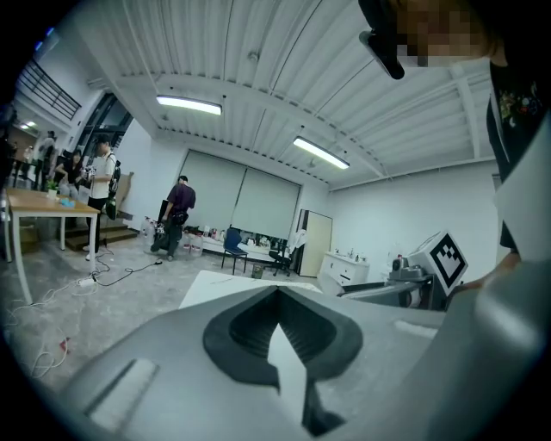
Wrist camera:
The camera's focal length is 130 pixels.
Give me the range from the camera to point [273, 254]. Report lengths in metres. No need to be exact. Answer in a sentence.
The depth is 3.1 m.
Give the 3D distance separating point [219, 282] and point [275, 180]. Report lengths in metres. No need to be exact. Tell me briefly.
About 3.6 m apart.
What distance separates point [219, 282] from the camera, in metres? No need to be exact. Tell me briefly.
Somewhere near 0.6 m.
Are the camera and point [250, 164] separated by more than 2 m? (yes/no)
yes
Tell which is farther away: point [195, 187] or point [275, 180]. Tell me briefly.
point [275, 180]
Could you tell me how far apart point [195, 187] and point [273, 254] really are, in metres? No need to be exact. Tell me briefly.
roughly 2.8 m
